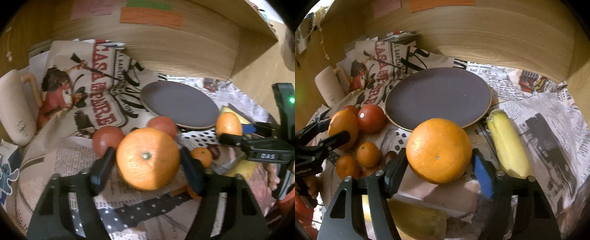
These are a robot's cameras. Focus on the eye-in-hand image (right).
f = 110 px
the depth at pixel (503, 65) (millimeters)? Roughly 264 mm
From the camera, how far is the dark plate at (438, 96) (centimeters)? Roughly 21.0 cm
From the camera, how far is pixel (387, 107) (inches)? Roughly 7.3 in
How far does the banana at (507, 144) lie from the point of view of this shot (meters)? Roughly 0.107 m
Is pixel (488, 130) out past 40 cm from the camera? No
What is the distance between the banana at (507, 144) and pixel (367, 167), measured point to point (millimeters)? Roughly 172 mm
